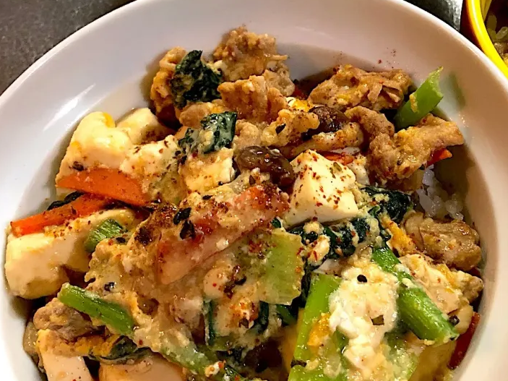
In the real scene, the cooked meat piece at (214,228) and the food in bowl at (249,272) are separated by 15 millimetres, point to point.
The camera sees the cooked meat piece at (214,228) at a depth of 267 millimetres.
